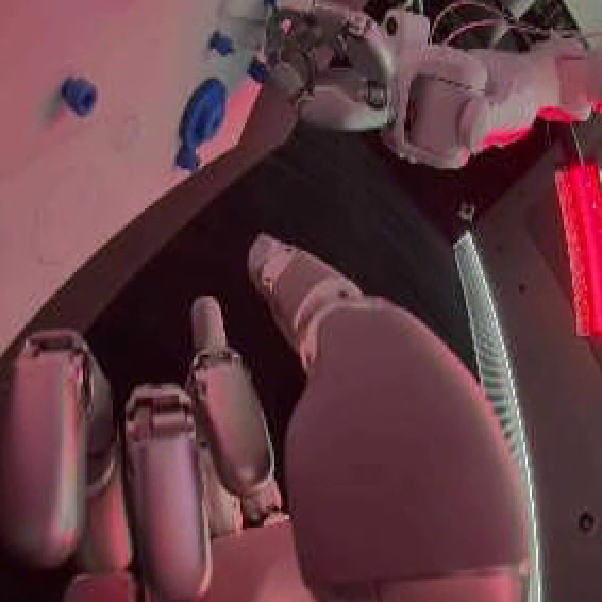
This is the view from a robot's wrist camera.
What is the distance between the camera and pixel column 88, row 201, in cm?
17.6 cm from the camera.
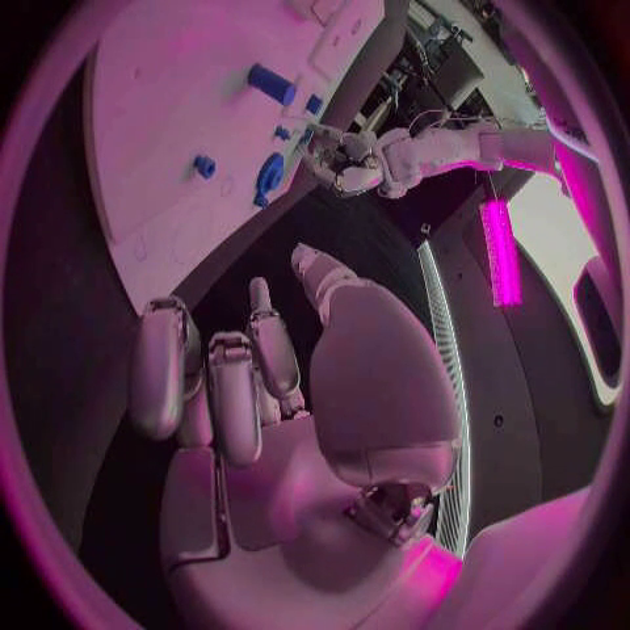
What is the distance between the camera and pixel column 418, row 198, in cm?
204.4 cm from the camera.
